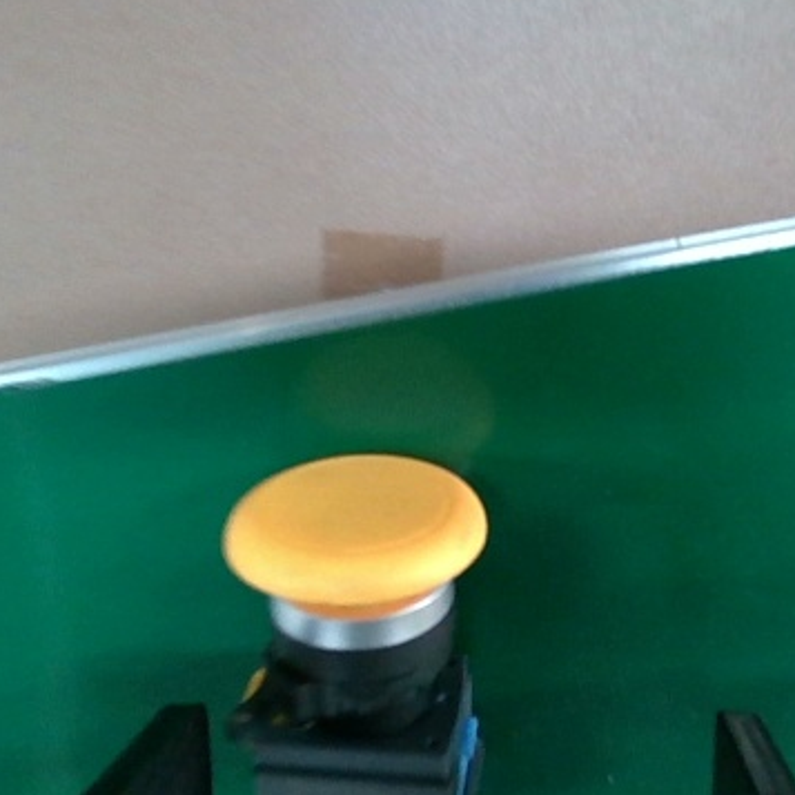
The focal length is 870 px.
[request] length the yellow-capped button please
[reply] around 41 mm
